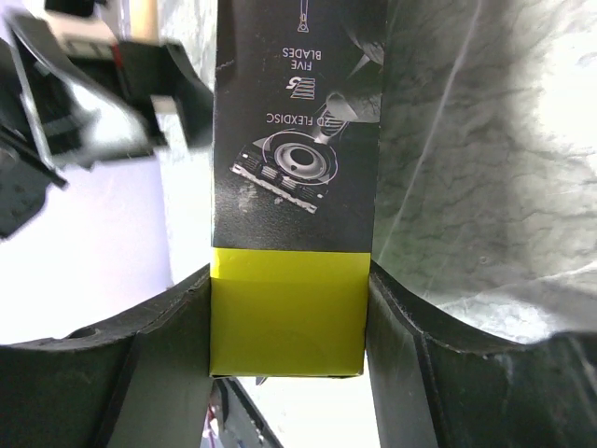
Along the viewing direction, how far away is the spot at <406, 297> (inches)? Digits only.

4.0

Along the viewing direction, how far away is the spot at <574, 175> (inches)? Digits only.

4.7

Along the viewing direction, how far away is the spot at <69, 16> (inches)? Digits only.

11.2

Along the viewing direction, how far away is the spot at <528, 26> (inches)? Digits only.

4.9

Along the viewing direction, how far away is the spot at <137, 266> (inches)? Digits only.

31.0

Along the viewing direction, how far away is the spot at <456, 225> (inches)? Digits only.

6.3

